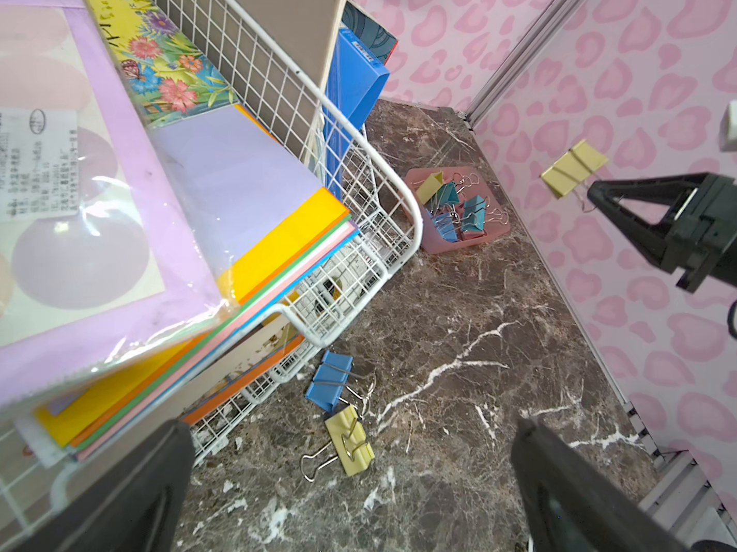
Depth reading at the blue binder clip @ (324,393)? I need it in cm.
Answer: 34.5 cm
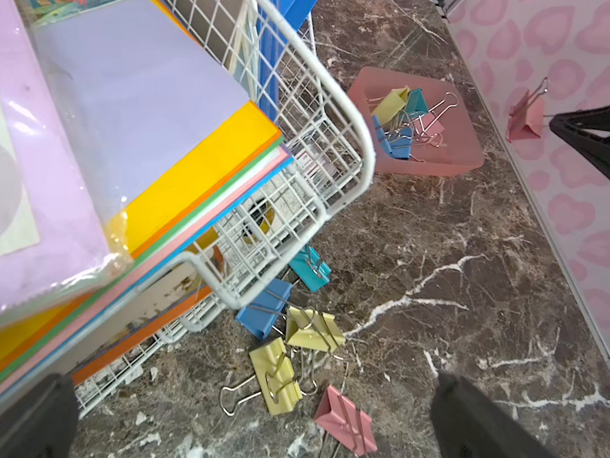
Depth reading at the marble? I need it in cm.
Answer: 45.0 cm
